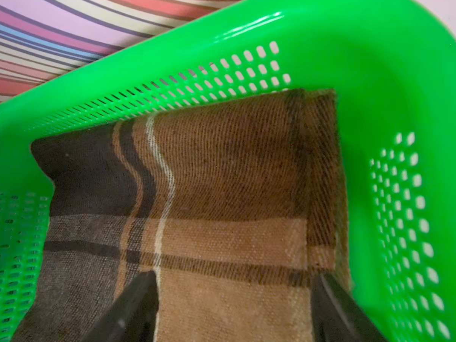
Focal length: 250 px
Input: Robot, how far are your fingertips from the bright green basket at (446, 290) in mm? No need to be exact.
Output: Something like 71 millimeters.
